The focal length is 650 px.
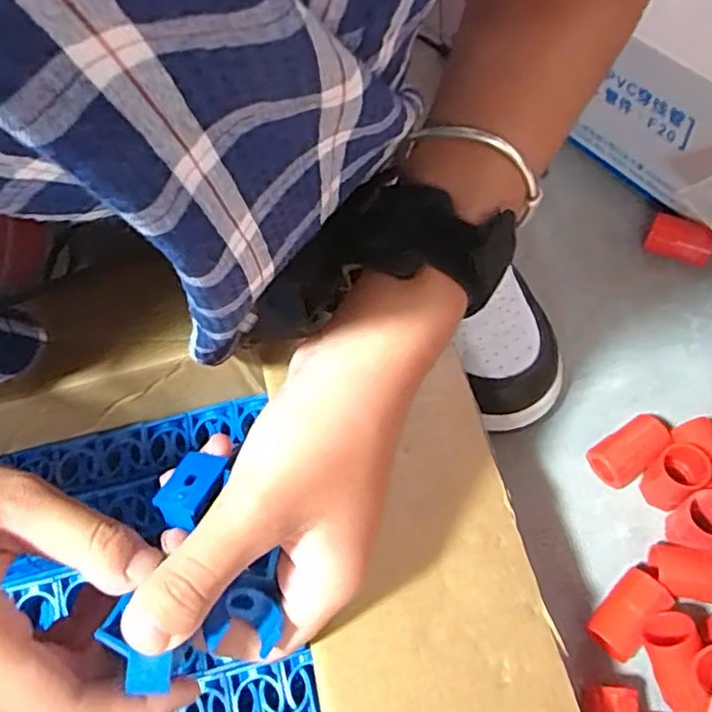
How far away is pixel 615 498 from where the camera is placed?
0.347 metres

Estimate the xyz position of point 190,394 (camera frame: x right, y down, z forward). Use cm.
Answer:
(-8.8, 2.1, 34.2)

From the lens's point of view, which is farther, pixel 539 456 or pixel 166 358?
pixel 539 456

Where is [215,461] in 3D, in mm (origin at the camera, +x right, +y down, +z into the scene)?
(-51, 38, 234)

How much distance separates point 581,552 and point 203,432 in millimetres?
209

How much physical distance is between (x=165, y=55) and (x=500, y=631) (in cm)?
24.2

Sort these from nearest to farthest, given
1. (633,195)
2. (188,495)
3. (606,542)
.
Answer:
(188,495) < (606,542) < (633,195)

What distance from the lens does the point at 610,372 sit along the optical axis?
38.1 cm

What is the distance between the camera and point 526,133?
0.758ft

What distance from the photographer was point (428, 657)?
0.813 ft

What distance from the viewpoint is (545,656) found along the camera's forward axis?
260mm

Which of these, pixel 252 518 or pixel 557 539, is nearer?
pixel 252 518

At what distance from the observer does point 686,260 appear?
40.7cm

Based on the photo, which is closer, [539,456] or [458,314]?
[458,314]

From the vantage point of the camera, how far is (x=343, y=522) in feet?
0.685

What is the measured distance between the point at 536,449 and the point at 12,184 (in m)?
0.301

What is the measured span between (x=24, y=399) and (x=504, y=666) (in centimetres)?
24.7

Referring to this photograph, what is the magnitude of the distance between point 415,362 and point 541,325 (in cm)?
17.1

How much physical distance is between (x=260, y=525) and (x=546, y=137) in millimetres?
168

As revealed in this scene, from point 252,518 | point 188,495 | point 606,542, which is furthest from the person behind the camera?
point 606,542

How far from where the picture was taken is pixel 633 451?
337 millimetres

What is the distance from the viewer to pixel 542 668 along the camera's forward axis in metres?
0.256

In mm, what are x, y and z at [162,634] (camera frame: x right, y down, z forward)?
(-56, 80, 187)
